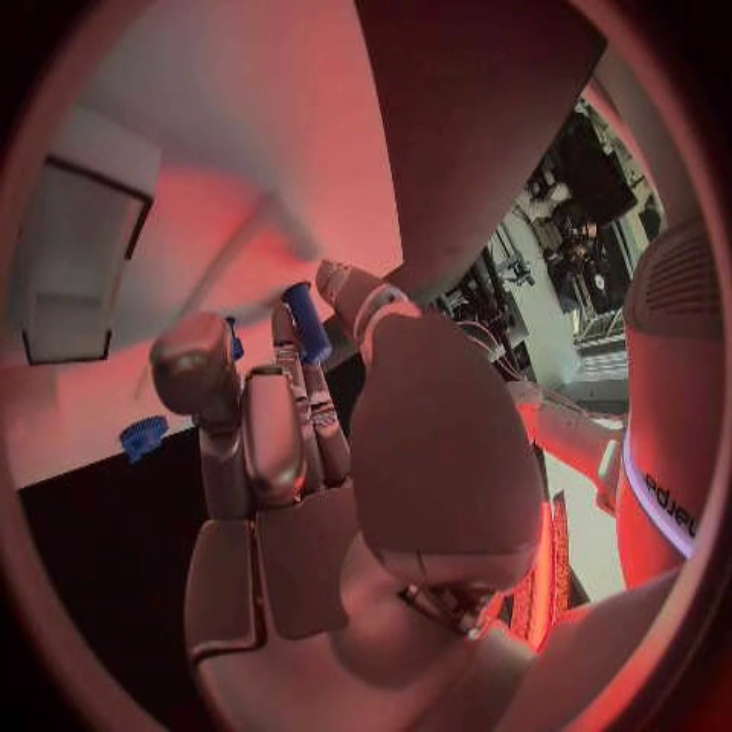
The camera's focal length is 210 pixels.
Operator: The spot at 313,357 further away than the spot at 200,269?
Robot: Yes
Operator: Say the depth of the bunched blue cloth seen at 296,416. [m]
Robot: I'd need a view that shows the bunched blue cloth, and this one doesn't.
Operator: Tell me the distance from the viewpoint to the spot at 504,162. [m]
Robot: 0.121 m
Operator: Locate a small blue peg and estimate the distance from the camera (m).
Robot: 307,322, 0.125 m
